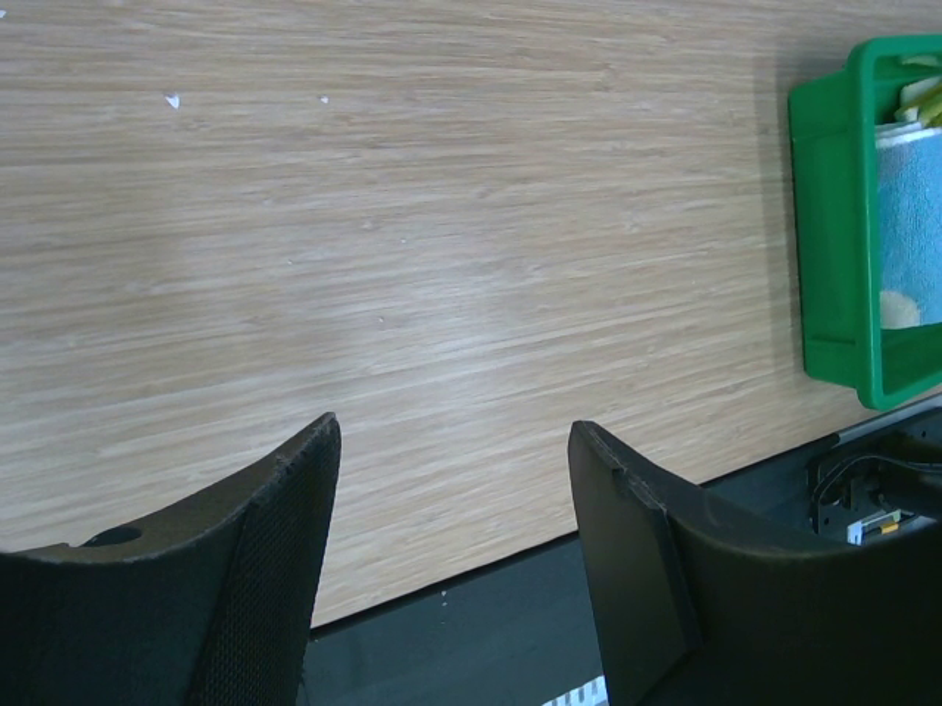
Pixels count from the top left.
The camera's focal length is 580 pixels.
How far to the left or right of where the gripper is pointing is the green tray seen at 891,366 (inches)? right 12.6
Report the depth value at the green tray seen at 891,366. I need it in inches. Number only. 16.9
